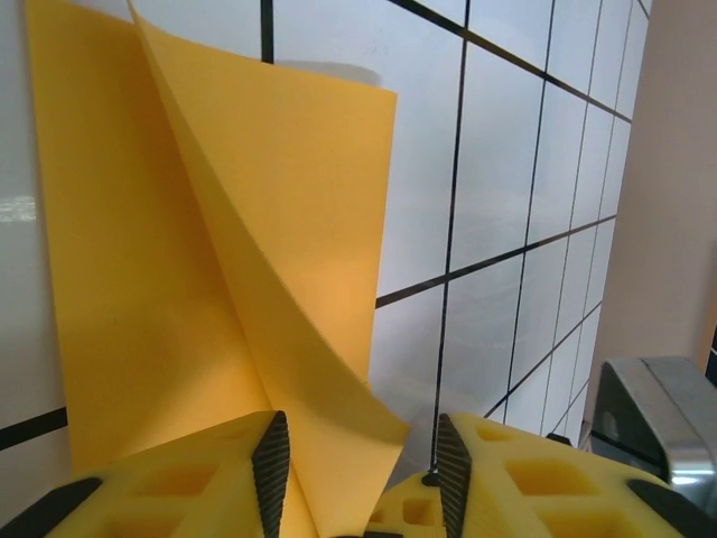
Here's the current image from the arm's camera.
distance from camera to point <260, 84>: 4.1in
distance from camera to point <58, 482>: 3.4in
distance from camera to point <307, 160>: 4.7in
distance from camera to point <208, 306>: 4.2in
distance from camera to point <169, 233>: 3.7in
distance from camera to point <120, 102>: 3.3in
